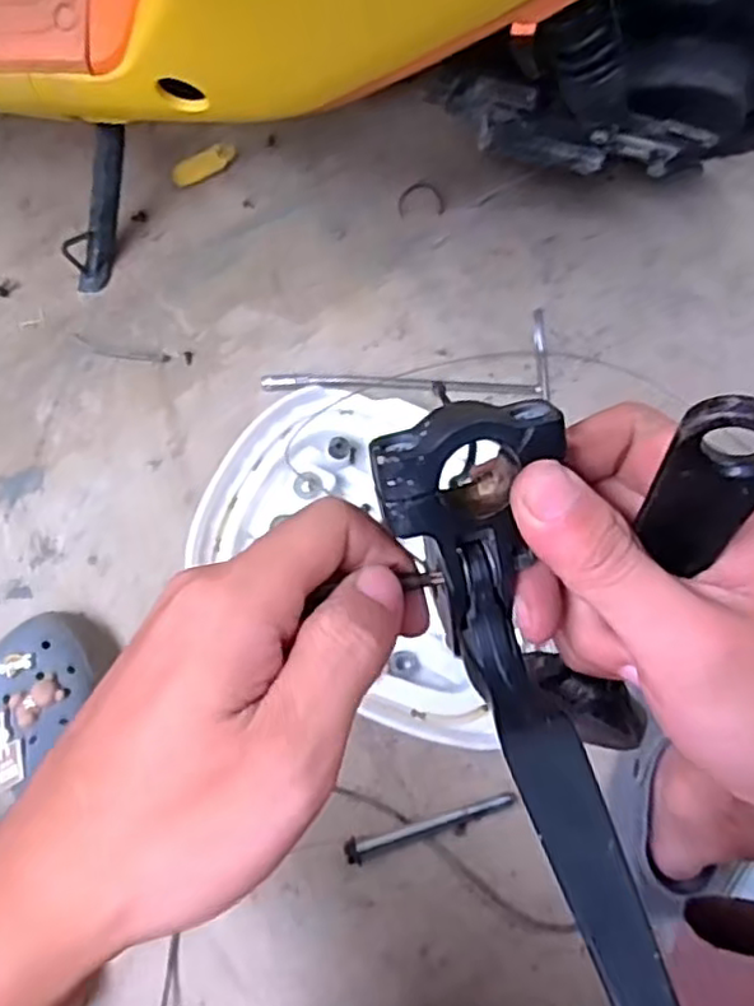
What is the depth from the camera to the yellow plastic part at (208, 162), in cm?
87.0
